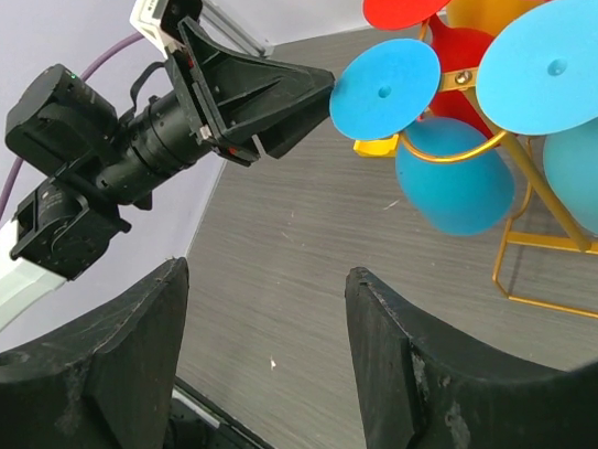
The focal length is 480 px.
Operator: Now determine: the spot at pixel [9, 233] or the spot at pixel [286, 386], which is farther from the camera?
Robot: spot at pixel [286, 386]
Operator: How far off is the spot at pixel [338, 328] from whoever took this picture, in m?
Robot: 0.671
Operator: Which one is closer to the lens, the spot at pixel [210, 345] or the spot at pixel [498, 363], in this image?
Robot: spot at pixel [498, 363]
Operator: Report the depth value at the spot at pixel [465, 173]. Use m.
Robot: 0.355
